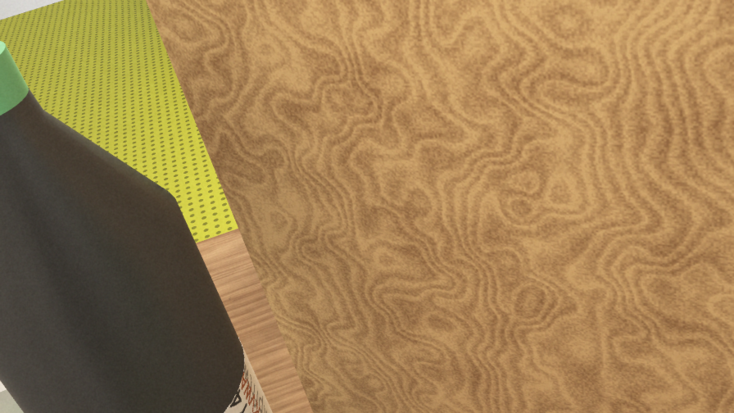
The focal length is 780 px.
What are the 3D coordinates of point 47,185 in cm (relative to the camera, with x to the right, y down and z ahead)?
(-10.4, -0.7, 25.6)

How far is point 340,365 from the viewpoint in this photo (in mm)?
411

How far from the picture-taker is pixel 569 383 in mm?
340

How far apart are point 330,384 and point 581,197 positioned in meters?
0.20

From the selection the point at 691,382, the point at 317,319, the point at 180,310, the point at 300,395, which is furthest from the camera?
the point at 300,395

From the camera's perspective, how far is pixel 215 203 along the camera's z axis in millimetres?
2467

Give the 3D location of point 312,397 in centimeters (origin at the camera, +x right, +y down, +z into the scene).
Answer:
(-3.1, 10.8, 44.4)

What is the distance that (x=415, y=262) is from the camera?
0.34 m

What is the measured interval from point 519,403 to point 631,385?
0.06m

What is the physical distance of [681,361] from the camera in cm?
30.4

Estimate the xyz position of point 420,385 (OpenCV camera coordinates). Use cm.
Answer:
(2.7, 8.9, 39.0)

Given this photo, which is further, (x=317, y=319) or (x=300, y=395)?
(x=300, y=395)

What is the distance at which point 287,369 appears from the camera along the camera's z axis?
545 millimetres

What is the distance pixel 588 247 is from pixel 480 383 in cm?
10.8

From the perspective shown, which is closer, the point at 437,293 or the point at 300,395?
the point at 437,293

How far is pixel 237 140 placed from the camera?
0.34 metres

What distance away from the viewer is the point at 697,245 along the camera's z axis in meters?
0.27

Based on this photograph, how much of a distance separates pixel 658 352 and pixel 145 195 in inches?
8.06

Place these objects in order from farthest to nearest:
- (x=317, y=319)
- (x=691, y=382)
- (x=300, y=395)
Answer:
(x=300, y=395) → (x=317, y=319) → (x=691, y=382)

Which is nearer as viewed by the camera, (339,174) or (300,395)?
(339,174)

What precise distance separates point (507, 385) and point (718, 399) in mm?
91

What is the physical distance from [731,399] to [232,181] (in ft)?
0.74

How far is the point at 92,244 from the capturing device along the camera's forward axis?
0.857 feet
